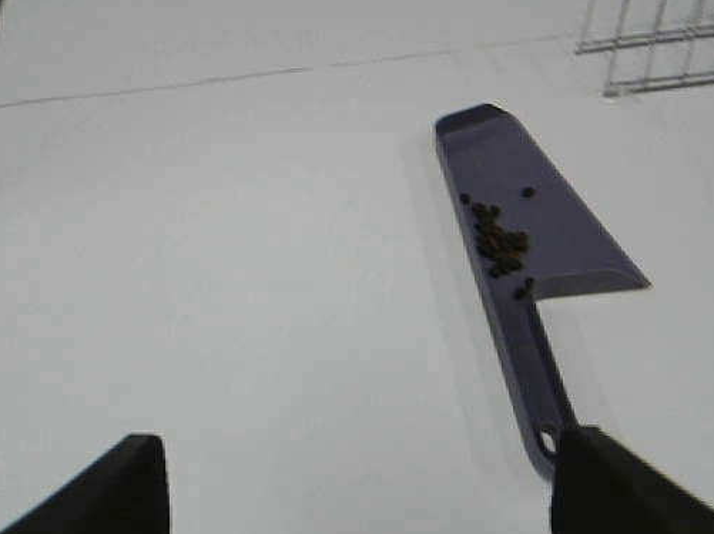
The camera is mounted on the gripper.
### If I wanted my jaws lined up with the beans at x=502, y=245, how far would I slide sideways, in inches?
Just about 4.4 inches right.

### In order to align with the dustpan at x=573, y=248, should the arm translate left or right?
right

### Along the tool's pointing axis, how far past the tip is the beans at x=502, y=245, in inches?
I'd say 15.3 inches.

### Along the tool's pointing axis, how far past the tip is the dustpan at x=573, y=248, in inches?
Something like 15.2 inches.

